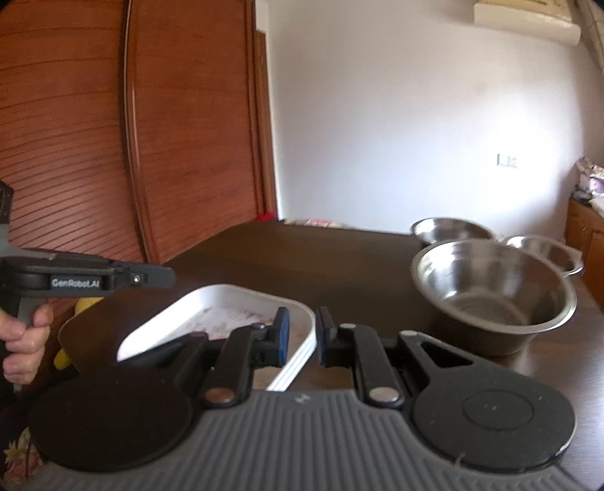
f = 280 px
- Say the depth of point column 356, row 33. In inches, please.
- About 65 inches.
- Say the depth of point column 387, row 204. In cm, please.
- Close to 208 centimetres.
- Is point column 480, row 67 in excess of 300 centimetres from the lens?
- no
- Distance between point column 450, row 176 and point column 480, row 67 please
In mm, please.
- About 880 millimetres apart.
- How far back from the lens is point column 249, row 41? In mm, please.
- I'd say 1106 millimetres.
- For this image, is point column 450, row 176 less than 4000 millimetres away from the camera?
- yes
